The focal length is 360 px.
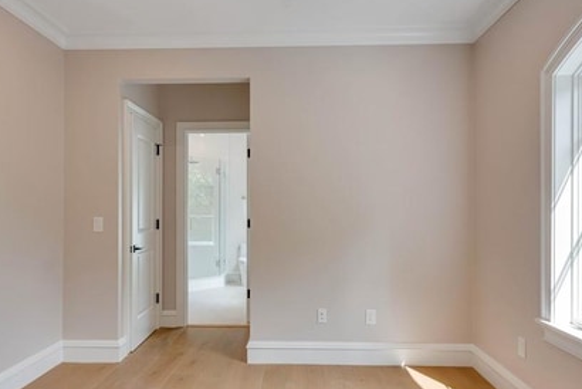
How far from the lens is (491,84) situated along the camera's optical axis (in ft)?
8.60

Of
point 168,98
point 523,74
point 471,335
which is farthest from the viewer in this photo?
point 168,98

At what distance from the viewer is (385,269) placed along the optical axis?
2.90 meters

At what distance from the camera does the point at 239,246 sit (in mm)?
6582

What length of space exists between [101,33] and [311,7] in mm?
1721

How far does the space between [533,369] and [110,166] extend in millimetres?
3265

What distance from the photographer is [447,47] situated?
2.90 metres

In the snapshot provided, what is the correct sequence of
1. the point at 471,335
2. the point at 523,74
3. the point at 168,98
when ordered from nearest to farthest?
1. the point at 523,74
2. the point at 471,335
3. the point at 168,98

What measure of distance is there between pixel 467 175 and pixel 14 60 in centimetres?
343

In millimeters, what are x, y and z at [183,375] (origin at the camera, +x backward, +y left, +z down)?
(-2690, 802, 1347)

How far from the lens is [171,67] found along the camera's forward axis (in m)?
2.96

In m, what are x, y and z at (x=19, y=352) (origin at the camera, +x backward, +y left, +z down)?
(-2.47, 1.88, 1.09)

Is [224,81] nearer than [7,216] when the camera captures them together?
No

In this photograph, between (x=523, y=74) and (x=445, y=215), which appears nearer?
(x=523, y=74)

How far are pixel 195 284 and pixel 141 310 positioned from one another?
256 centimetres

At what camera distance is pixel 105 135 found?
9.66 ft

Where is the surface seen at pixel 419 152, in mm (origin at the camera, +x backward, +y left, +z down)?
(-2914, -1028, -339)

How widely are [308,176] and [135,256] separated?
1.71 metres

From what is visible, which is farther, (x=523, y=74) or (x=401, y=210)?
(x=401, y=210)

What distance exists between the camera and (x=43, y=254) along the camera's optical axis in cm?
271

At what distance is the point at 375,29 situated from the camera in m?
2.84

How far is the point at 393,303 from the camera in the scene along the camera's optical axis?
2.90m

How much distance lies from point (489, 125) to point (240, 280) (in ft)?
15.5
